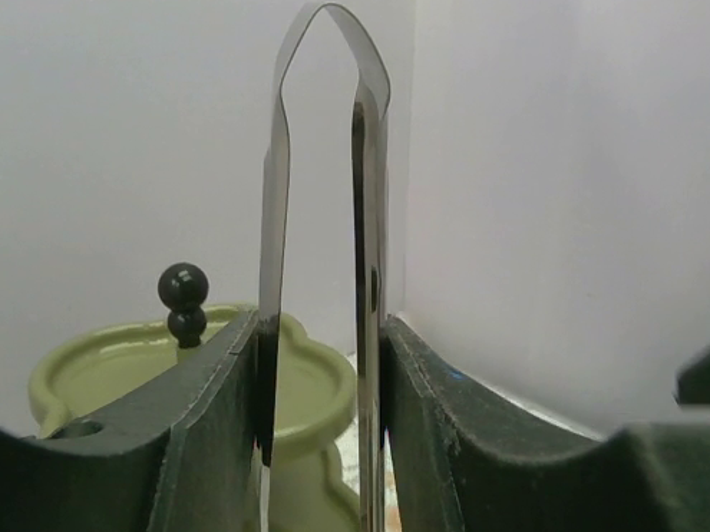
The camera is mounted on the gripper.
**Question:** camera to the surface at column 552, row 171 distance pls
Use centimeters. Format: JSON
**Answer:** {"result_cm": 66.0}

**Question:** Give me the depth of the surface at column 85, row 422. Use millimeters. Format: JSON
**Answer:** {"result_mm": 75}

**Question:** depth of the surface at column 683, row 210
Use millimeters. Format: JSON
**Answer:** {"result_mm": 574}

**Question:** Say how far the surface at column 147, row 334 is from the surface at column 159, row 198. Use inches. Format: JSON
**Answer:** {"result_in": 7.0}

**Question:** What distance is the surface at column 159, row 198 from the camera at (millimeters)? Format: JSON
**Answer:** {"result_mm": 533}

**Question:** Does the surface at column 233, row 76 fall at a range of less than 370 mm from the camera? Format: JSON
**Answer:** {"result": false}

